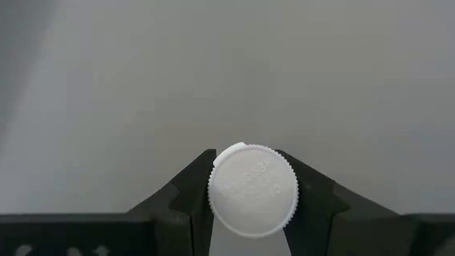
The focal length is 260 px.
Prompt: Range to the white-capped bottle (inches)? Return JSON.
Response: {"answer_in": 2.9}

